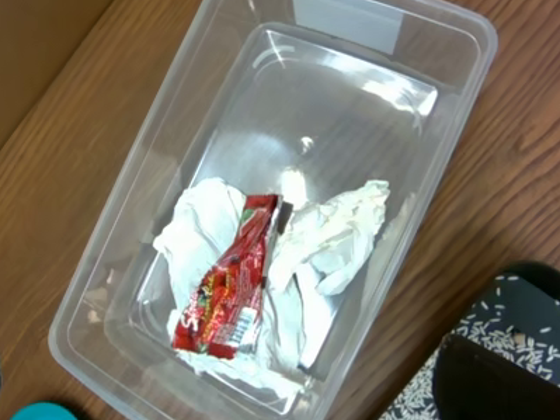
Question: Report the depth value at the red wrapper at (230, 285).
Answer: 0.345 metres.

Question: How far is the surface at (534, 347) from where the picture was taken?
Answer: 0.357 metres.

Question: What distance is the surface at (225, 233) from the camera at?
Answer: 0.384 metres.

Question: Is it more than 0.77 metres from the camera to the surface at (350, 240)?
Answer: No.

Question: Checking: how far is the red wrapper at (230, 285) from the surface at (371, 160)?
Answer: 0.153 metres.

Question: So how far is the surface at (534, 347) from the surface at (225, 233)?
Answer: 0.240 metres.

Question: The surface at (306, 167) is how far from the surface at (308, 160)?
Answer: 0.006 metres.

